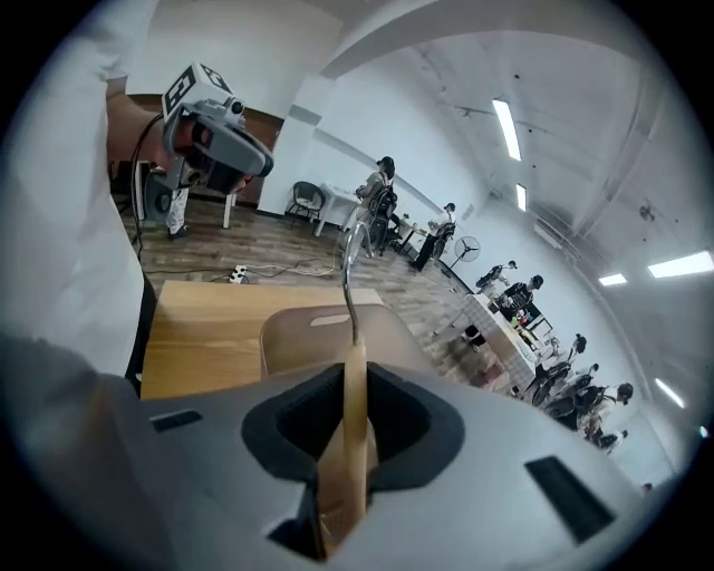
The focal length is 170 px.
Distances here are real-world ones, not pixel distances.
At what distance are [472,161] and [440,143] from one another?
1266mm

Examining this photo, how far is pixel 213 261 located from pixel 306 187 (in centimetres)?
173.1

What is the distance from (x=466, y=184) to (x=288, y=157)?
412.4 centimetres

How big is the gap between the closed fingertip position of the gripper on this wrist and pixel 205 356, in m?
0.389

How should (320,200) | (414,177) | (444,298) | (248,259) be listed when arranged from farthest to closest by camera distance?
(444,298)
(414,177)
(320,200)
(248,259)

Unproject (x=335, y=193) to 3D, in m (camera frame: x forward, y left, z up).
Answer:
(2.307, 0.318, 1.350)

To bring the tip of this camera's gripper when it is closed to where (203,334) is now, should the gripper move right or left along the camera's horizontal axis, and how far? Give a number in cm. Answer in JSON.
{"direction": "left", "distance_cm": 36.0}

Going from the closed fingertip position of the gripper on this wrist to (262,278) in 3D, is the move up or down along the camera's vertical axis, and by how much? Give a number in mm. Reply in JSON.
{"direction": "up", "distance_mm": 114}

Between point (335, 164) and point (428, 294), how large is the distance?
2.783 m

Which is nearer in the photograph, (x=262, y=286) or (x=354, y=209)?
(x=262, y=286)

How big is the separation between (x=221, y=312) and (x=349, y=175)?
9.225ft

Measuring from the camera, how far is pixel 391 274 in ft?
9.499

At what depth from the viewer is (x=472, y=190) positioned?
144.43 inches

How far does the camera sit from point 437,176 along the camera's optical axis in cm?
303.1

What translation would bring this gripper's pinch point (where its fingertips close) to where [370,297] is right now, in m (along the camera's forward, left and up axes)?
(0.657, -0.072, -0.005)

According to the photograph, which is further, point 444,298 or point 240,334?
point 444,298

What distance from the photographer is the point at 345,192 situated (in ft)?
8.413

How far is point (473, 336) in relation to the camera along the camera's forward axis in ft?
8.161

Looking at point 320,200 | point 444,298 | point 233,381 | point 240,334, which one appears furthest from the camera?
point 444,298

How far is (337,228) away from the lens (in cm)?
327.4

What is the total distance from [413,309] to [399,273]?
3.025ft

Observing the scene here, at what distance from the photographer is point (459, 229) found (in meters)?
4.660

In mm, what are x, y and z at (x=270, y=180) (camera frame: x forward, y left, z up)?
(2015, 1222, 1484)

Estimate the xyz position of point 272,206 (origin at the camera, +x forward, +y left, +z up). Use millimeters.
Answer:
(2311, 1295, 1201)

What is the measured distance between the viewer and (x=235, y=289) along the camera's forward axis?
1.461 feet

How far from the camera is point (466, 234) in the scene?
470.5 cm
